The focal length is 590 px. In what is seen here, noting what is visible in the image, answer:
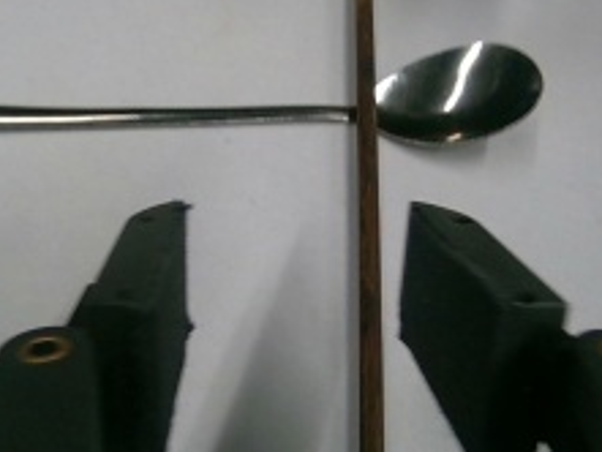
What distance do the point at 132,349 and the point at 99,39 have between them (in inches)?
5.55

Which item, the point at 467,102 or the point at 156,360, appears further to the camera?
the point at 467,102

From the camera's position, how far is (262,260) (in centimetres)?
14.9

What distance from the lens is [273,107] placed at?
176 mm

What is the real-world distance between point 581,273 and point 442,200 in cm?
4.1

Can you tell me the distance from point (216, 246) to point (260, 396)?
3.9cm

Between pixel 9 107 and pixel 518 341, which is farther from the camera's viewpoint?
pixel 9 107

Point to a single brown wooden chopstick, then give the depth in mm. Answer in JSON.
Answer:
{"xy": [369, 295], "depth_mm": 147}

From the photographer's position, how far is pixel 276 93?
18.3cm

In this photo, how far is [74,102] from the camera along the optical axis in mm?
166

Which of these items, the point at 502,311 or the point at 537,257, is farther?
the point at 537,257

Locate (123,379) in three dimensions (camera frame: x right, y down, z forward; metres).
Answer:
(-0.022, 0.019, 0.071)

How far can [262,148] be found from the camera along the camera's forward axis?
169mm

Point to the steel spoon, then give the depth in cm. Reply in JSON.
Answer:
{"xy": [213, 113], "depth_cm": 17.2}

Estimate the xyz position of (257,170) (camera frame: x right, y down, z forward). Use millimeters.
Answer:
(-12, -16, 164)

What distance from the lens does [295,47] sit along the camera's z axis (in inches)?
7.72

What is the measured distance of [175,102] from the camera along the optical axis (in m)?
0.173

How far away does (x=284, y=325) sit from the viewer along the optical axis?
140 millimetres

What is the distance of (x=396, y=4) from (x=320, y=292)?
12.6cm
